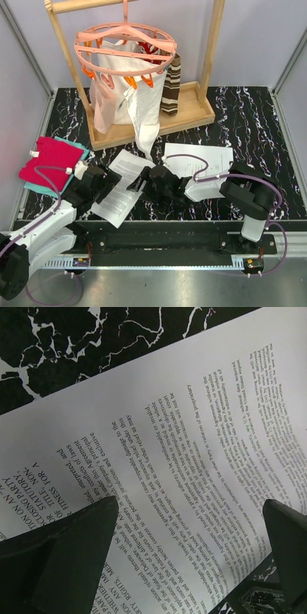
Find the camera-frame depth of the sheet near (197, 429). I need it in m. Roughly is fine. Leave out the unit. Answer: 0.17
